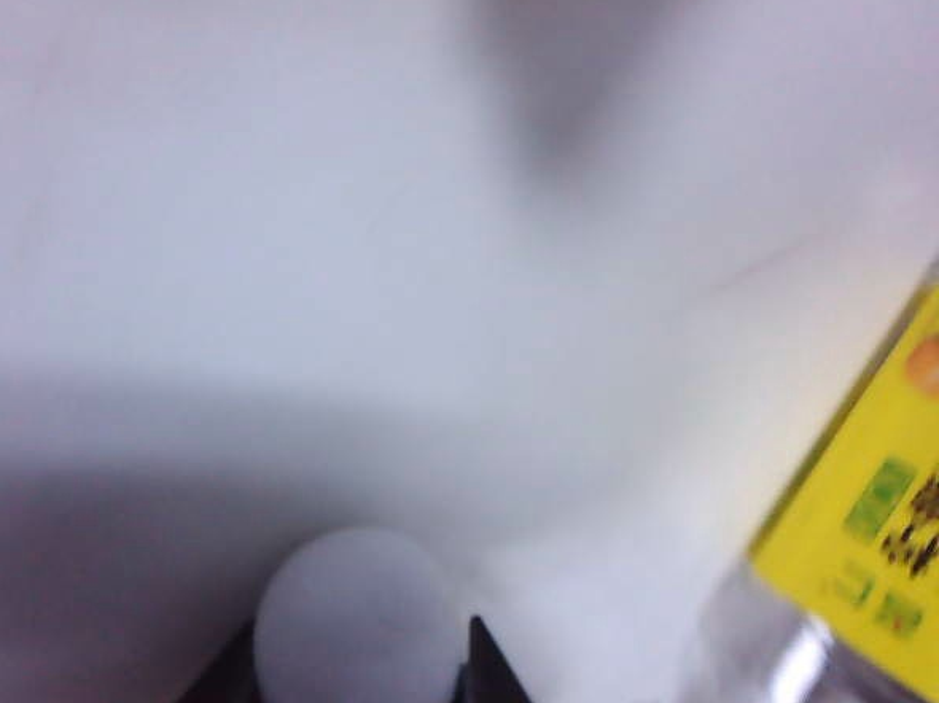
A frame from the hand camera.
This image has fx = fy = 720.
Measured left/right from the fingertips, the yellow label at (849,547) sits 4 in right.
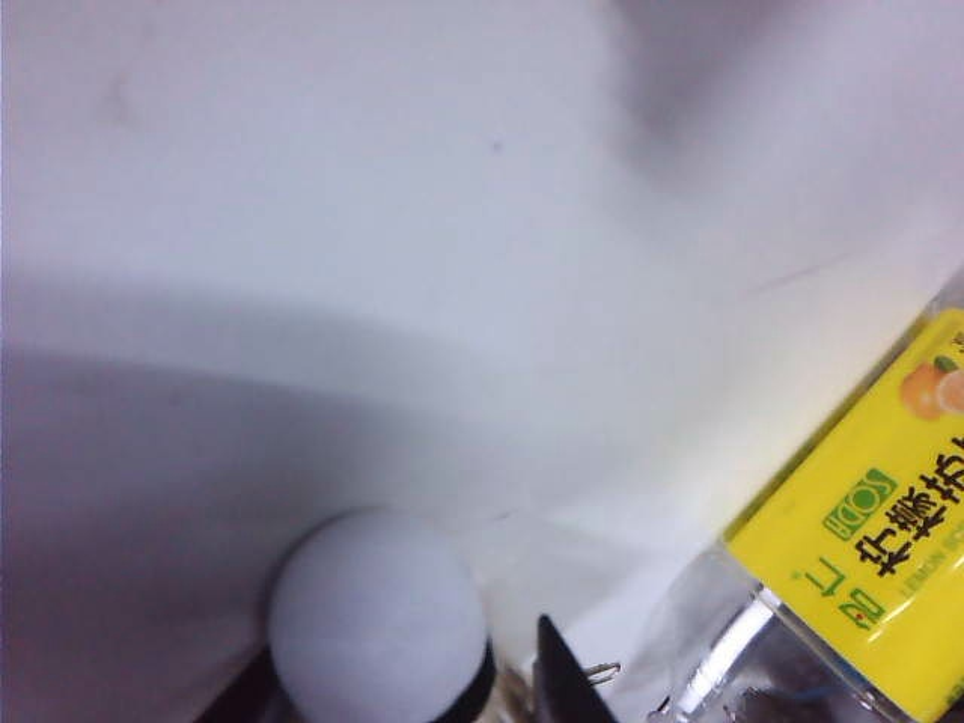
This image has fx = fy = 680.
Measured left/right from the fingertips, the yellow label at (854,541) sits 4 in right.
